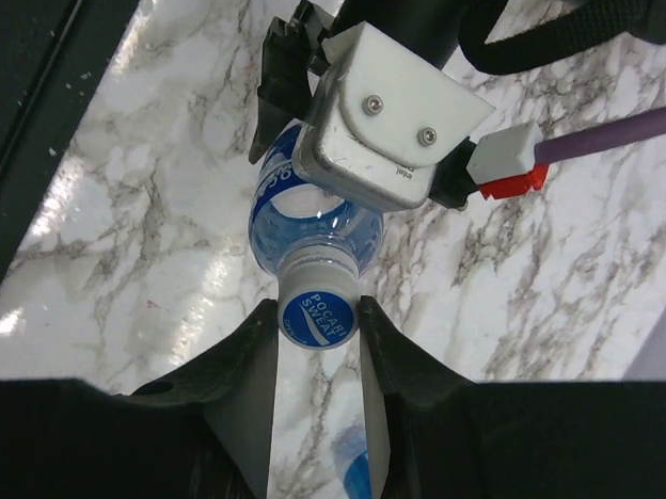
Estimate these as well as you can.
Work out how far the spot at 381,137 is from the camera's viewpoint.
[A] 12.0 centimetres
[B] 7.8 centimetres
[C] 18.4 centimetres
[A] 12.0 centimetres
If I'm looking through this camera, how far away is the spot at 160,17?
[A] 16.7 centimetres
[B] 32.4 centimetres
[B] 32.4 centimetres
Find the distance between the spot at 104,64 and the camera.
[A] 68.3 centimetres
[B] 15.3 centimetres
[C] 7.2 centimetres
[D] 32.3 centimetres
[D] 32.3 centimetres
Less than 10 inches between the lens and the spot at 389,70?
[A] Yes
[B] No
[A] Yes
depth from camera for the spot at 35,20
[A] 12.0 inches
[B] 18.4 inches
[A] 12.0 inches
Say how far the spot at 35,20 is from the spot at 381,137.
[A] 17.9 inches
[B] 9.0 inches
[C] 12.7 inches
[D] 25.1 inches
[C] 12.7 inches
